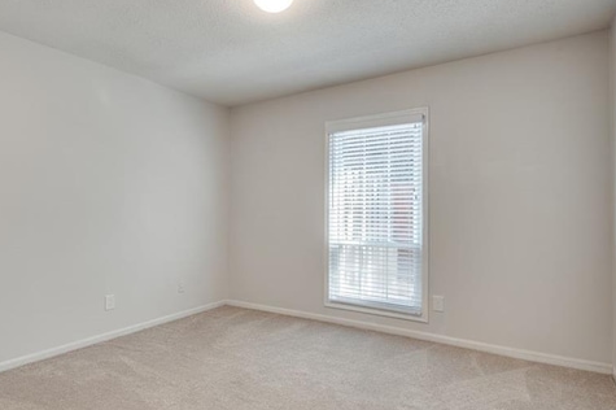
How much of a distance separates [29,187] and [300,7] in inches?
96.9

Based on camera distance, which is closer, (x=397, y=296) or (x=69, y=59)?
(x=69, y=59)

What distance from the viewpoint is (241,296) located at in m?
4.98

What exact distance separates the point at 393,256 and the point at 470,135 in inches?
51.0

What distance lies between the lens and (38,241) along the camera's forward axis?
3.08m

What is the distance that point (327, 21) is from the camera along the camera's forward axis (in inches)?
114

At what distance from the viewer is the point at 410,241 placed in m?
3.90

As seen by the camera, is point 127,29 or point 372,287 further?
point 372,287

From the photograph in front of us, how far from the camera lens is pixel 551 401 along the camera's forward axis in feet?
8.51

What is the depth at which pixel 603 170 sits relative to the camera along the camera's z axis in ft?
10.3

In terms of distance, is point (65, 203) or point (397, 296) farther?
point (397, 296)

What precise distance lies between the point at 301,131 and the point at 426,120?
139cm

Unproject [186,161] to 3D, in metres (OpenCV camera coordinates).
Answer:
(-1.39, -0.49, 4.50)

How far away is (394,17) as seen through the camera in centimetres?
287

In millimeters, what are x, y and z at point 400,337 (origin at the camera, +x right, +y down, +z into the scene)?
(848, 1241, 3815)

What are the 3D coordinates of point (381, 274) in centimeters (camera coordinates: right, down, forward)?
(72, 69, 406)

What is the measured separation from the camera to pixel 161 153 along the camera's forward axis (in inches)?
165

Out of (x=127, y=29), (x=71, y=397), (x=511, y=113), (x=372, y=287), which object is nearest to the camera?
(x=71, y=397)

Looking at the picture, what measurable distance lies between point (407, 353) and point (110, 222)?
2.89 metres

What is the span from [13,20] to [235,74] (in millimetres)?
1820

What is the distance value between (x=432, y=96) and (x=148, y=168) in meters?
2.85

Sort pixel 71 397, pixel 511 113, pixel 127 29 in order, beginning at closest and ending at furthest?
pixel 71 397 < pixel 127 29 < pixel 511 113

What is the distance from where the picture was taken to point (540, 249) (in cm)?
332
